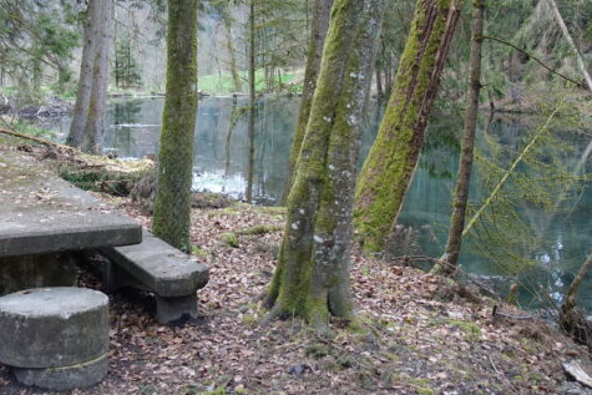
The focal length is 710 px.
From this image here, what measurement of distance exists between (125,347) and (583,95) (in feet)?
24.7

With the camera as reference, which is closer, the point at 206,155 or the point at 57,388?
the point at 57,388

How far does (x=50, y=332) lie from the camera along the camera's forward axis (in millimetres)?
3688

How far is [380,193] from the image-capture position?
327 inches

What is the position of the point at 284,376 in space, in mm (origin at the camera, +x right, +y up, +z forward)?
(-73, -996, 4136)

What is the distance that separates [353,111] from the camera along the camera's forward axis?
15.1ft

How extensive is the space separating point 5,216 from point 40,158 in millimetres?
8236

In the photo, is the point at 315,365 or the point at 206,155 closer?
the point at 315,365

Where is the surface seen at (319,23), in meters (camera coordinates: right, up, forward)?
(0.30, 2.21, 8.76)

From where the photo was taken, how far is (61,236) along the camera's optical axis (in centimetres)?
384

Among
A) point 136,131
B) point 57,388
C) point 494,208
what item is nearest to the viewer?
point 57,388

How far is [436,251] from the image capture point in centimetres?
1076

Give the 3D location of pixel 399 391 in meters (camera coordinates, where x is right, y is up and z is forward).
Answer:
(0.57, -1.08, 4.21)

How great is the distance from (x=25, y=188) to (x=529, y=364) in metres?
3.80

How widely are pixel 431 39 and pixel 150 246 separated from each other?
4.67 metres

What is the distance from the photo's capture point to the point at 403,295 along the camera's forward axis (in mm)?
6233

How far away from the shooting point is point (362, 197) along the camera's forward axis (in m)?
8.41

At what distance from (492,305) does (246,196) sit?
7292 mm

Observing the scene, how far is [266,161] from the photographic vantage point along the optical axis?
1952 centimetres

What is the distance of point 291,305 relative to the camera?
15.7ft

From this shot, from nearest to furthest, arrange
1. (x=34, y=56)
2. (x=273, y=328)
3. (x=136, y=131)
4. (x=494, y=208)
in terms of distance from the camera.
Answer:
(x=273, y=328)
(x=494, y=208)
(x=34, y=56)
(x=136, y=131)

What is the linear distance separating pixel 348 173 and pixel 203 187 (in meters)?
10.0

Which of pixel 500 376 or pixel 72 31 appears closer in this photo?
pixel 500 376
